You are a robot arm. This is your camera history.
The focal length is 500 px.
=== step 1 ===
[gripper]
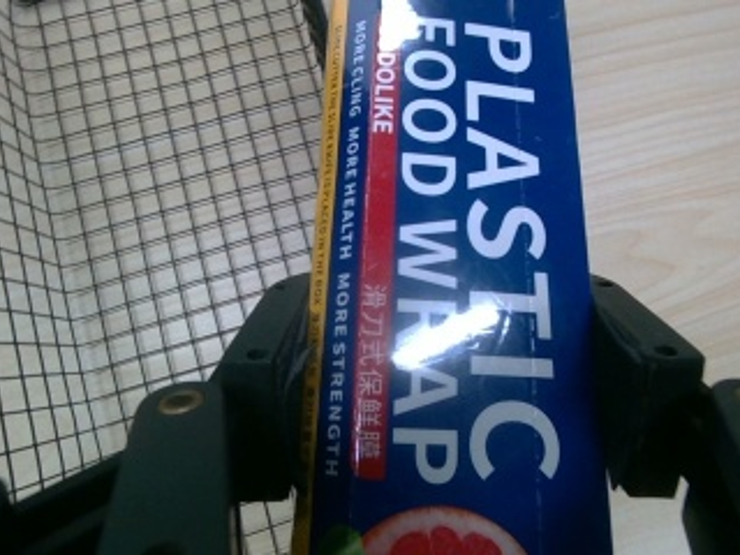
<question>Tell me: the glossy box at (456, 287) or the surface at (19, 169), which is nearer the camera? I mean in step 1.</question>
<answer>glossy box at (456, 287)</answer>
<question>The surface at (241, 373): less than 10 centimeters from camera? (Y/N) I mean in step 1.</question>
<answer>Y</answer>
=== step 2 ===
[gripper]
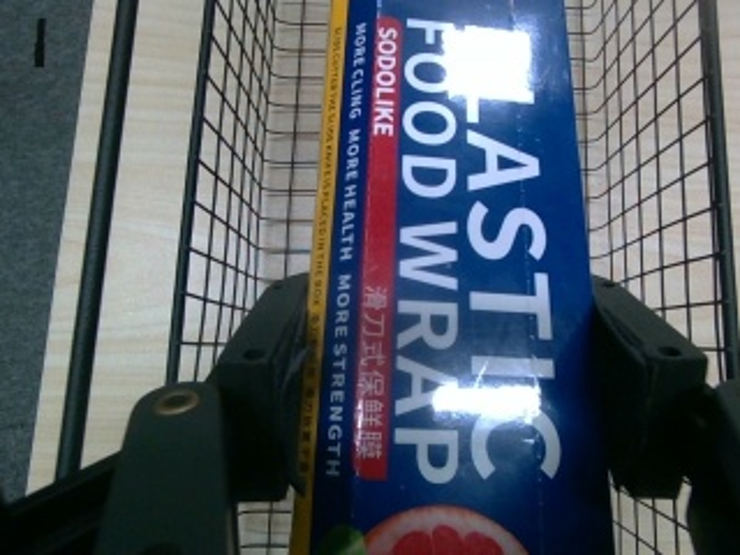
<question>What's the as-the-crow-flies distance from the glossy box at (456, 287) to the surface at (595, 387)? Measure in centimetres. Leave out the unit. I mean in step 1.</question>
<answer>2.8</answer>
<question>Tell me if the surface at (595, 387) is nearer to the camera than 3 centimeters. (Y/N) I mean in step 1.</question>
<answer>N</answer>
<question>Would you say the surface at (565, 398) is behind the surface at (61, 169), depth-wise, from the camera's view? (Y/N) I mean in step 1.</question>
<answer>N</answer>
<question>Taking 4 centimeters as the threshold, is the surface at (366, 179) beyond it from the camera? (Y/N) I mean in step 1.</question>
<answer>Y</answer>
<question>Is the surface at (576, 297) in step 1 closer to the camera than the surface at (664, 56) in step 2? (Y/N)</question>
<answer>Y</answer>
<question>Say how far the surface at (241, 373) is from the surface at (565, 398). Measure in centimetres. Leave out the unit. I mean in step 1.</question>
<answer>5.1</answer>
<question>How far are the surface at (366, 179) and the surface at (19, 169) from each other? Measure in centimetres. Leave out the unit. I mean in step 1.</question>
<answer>24.0</answer>
